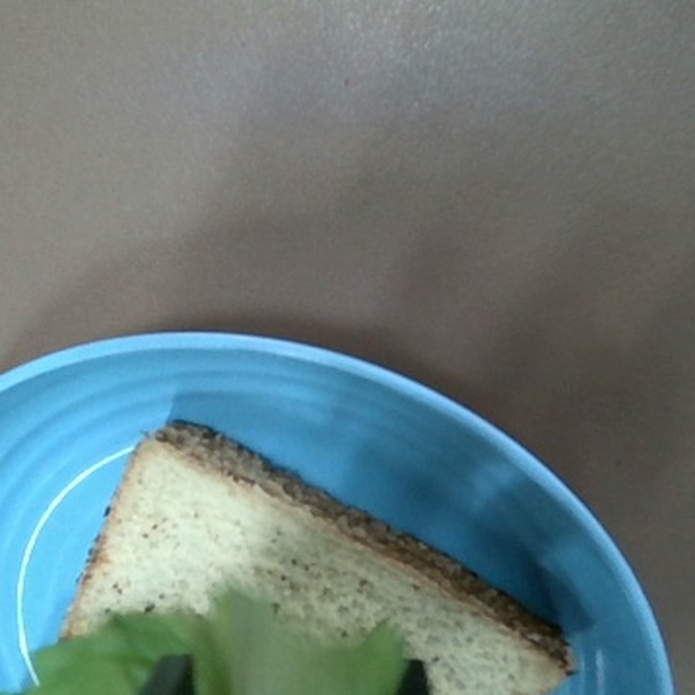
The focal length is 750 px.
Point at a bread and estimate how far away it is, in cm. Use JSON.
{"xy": [204, 517], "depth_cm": 17.1}
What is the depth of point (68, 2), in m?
0.149
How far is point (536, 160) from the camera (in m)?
0.147
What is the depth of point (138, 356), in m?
0.153
